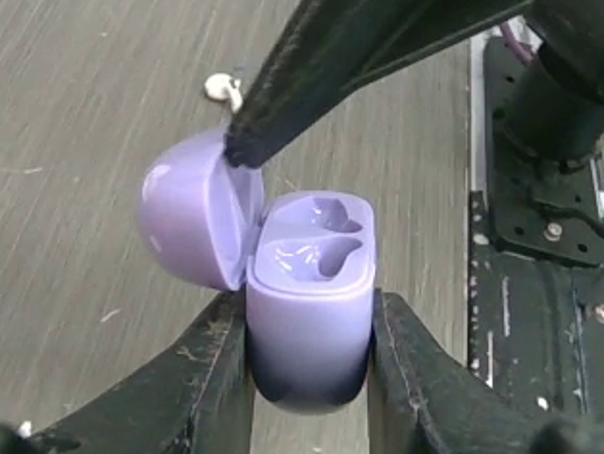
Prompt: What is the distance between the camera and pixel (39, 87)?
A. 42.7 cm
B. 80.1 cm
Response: A.

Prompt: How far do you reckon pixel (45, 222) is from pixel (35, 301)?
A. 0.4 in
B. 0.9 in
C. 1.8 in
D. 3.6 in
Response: C.

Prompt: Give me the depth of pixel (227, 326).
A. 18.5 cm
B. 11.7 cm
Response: B.

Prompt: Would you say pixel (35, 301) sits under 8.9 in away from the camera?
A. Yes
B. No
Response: B.

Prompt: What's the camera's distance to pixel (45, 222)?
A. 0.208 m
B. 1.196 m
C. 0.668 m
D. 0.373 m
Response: D.

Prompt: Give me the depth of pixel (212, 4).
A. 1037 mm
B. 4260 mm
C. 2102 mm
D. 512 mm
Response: D.

